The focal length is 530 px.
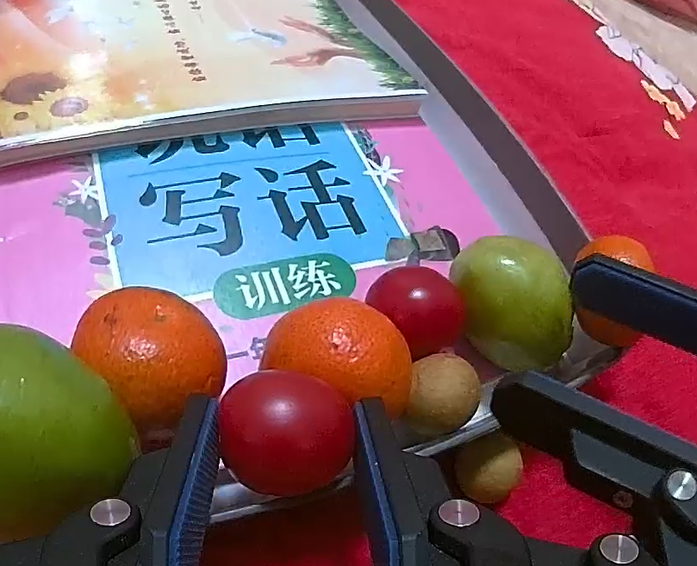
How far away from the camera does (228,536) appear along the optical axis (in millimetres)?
132

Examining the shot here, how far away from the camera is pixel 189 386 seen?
12.2cm

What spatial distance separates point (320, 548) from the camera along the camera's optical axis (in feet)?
0.45

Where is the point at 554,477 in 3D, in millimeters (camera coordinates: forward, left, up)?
(174, -76, -70)

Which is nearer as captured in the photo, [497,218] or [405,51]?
[497,218]

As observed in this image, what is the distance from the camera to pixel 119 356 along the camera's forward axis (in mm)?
115

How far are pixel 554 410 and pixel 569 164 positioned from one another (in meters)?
0.21

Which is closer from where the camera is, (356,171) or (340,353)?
(340,353)

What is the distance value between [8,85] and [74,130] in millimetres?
49

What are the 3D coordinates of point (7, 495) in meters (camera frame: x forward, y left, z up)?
(0.074, 0.059, -0.038)

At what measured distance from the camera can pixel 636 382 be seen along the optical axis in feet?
0.67

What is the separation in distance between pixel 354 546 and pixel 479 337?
79 millimetres

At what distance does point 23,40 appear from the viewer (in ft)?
0.67

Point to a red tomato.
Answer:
[287,430]

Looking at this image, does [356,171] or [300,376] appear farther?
[356,171]

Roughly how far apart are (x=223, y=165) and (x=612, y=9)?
571 mm

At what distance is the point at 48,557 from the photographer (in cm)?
6.0

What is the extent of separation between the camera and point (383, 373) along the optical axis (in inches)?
5.23
